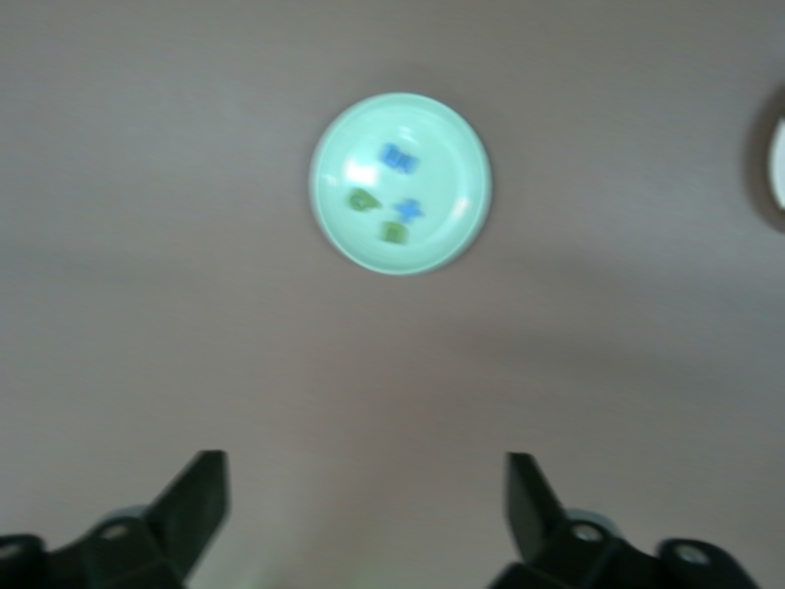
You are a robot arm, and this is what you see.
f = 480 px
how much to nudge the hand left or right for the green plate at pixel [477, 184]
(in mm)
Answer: 102 millimeters to the right
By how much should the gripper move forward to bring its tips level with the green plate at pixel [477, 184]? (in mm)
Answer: around 391 millimeters
